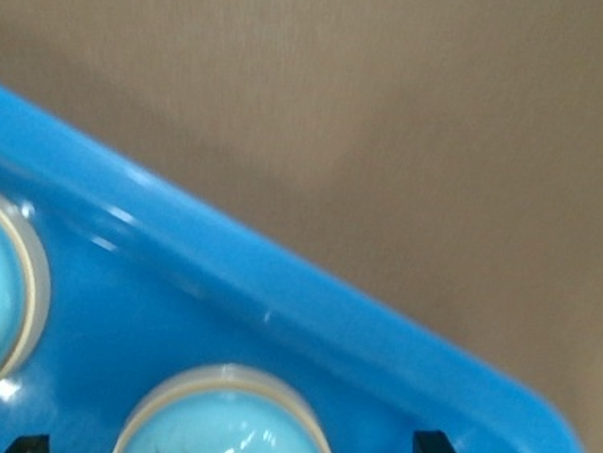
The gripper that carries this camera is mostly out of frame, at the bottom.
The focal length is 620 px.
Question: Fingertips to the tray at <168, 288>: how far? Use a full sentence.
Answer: The gap between the jaw tips and the tray at <168, 288> is about 4.6 cm.

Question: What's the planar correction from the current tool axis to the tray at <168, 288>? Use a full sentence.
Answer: Aligning the claw with the tray at <168, 288> in the gripper's own frame takes 1.9 cm left and 3.9 cm up.

